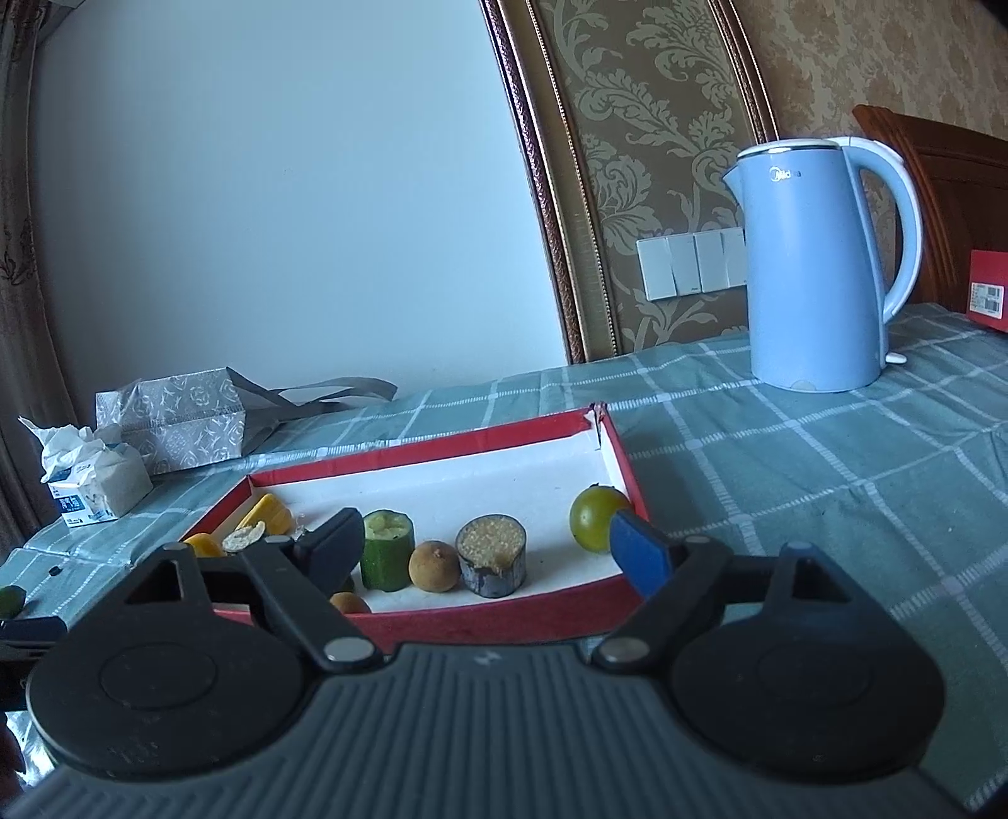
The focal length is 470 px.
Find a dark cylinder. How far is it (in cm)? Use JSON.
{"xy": [490, 555], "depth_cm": 21.6}
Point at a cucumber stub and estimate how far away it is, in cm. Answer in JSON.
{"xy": [388, 549], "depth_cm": 24.5}
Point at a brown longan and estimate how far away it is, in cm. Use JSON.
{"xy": [432, 566], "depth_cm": 23.2}
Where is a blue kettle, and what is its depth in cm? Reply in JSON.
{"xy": [819, 264], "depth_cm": 32.8}
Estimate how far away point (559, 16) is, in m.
0.53
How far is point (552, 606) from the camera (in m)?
0.17
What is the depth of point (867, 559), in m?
0.17
